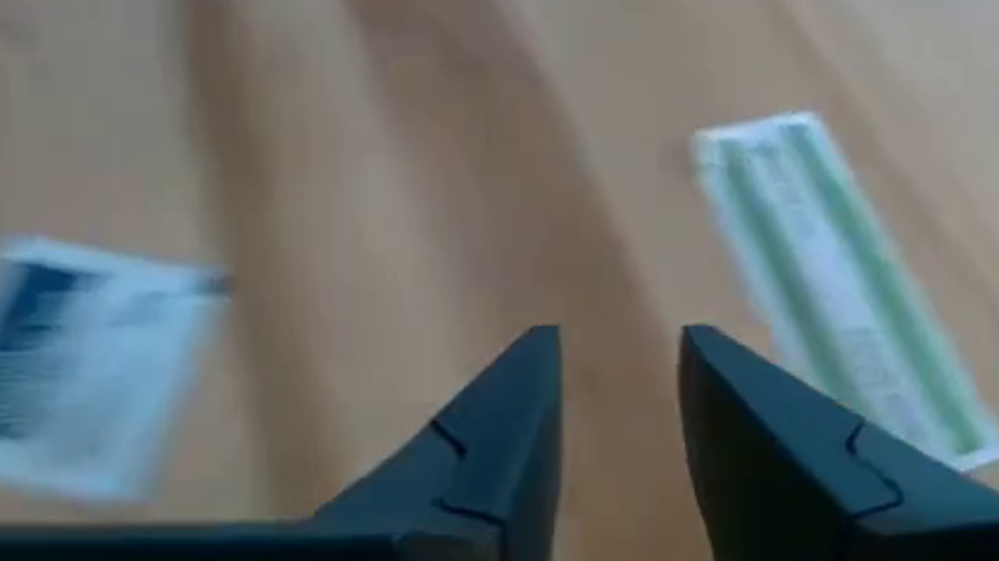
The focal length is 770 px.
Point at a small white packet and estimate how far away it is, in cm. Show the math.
Location: (36, 410)
Edges: (28, 489), (75, 246)
Size in pixels = sqrt((75 - 28)**2 + (489 - 246)**2) = 248 px
Physical size ~ 5.1 cm
Depth = focal length * physical size / size in pixels = 770 * 5.1 / 248 = 15.8 cm
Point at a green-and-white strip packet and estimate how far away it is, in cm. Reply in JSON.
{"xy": [862, 343], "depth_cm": 16.9}
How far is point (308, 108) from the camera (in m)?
0.190
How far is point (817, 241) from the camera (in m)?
0.180
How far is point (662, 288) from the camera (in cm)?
17.3
